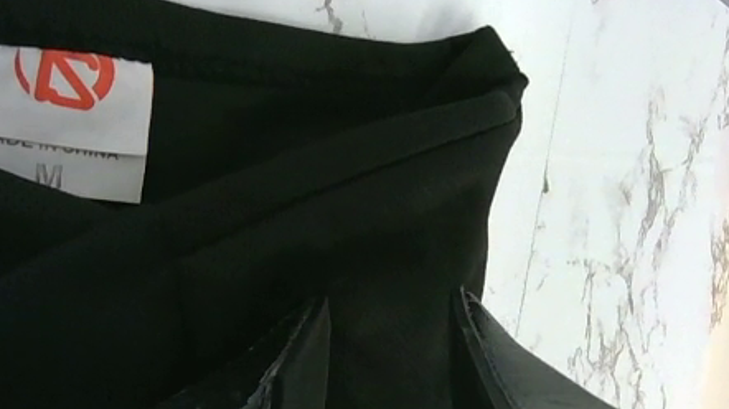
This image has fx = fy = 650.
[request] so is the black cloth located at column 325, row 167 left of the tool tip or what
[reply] Yes
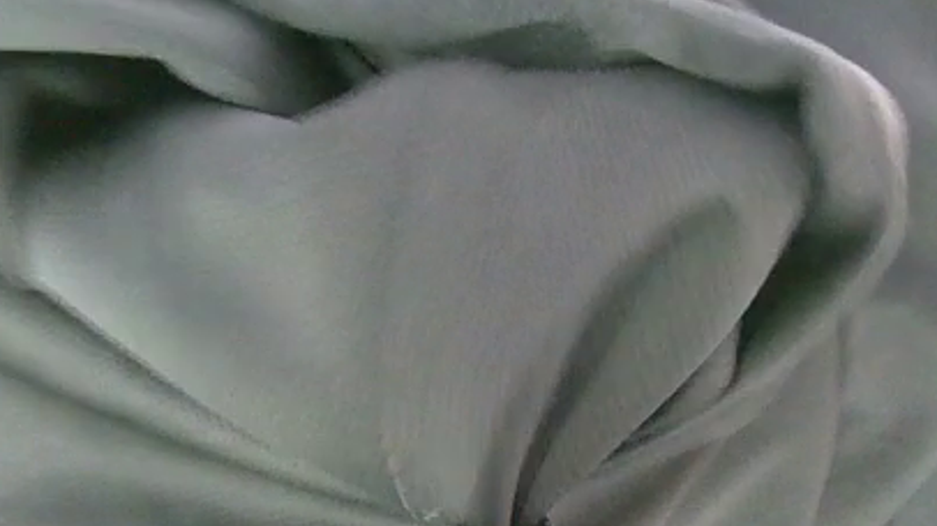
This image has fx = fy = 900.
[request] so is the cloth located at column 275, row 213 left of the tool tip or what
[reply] Yes
